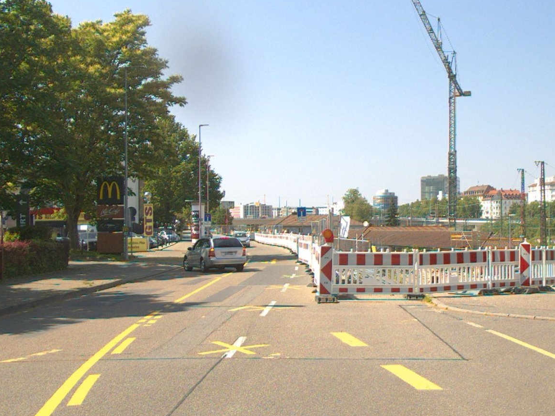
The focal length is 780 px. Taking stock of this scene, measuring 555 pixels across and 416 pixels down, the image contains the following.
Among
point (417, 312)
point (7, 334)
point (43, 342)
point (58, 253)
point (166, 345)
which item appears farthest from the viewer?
point (58, 253)

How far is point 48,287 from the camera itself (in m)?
22.3

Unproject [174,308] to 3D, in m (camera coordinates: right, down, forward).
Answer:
(-2.07, 1.94, 15.83)

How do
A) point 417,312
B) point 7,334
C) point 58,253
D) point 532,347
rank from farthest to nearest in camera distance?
point 58,253 > point 417,312 > point 7,334 > point 532,347

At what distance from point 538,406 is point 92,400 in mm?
3979

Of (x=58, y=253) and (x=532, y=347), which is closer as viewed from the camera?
(x=532, y=347)

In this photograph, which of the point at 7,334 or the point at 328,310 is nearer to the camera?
the point at 7,334

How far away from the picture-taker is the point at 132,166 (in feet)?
159

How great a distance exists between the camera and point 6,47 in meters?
31.7

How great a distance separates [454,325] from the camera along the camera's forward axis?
1238 centimetres

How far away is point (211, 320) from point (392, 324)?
10.5 ft

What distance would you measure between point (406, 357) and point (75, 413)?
4.13 metres

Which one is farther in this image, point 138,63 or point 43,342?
point 138,63

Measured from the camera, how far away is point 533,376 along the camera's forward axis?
7739mm

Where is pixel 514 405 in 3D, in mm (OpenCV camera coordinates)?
(2039, 1622, 6510)

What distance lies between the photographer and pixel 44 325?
44.7 feet

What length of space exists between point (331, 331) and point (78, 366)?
13.6 ft

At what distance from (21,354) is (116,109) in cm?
3383

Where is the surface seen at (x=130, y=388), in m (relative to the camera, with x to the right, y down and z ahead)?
(-1.40, 1.65, 7.55)

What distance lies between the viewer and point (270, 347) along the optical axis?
10250 mm

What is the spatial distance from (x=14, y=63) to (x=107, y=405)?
1260 inches

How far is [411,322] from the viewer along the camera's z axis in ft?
42.7

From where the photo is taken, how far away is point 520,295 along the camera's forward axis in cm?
1749
